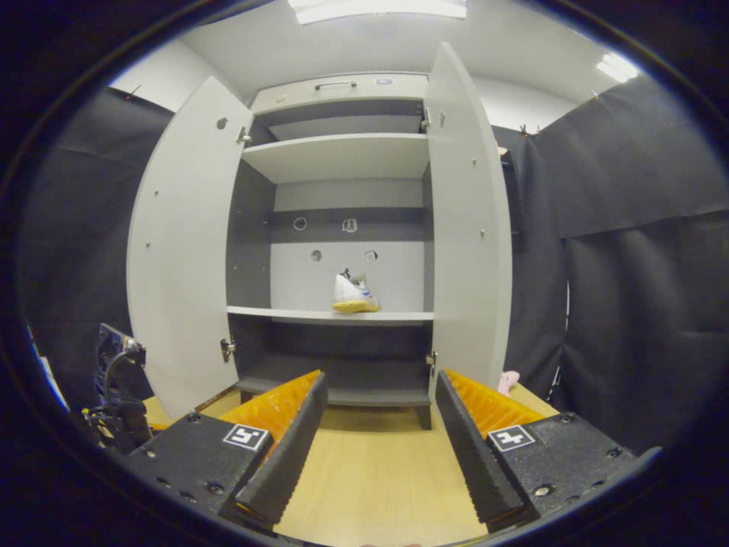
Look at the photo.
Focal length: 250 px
Q1. Find the shoe cabinet and give the pixel.
A1. column 336, row 228

